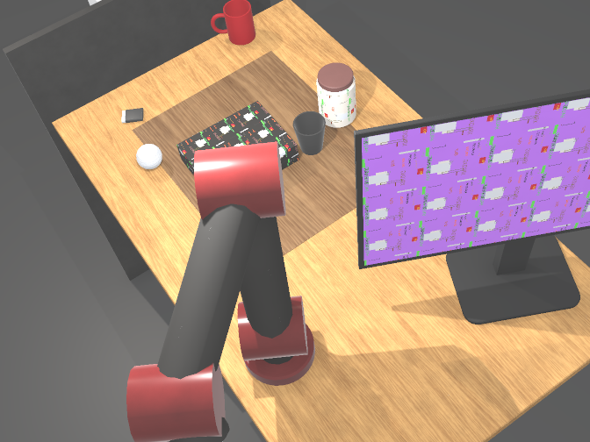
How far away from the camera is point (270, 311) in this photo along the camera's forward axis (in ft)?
3.924

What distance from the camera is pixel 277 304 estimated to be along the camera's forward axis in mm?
1188

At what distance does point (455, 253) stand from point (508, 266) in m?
0.107

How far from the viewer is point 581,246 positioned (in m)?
2.525

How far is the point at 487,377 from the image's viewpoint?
132.9cm

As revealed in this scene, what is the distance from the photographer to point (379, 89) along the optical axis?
1.740 m

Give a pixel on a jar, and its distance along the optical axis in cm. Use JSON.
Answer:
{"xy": [336, 95], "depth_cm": 159.1}

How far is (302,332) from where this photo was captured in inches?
49.33

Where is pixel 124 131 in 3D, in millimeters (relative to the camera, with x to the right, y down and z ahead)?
(-399, -210, 1737)

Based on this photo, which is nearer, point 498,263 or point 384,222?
point 384,222

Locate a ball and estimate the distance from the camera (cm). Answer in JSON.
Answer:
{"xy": [148, 156], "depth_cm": 162.0}

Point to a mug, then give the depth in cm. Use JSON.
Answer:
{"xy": [237, 22], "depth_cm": 180.4}

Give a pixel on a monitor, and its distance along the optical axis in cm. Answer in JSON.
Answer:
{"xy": [516, 188], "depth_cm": 118.1}

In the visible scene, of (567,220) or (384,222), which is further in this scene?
(567,220)

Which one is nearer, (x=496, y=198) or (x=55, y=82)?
(x=496, y=198)

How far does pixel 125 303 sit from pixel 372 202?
5.256ft

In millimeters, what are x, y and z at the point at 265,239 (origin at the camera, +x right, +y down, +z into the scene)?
(-42, 27, 1063)

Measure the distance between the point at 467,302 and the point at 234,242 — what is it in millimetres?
601

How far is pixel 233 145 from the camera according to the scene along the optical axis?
1610 mm

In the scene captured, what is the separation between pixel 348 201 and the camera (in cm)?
156.8

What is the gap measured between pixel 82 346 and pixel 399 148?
1.742 metres
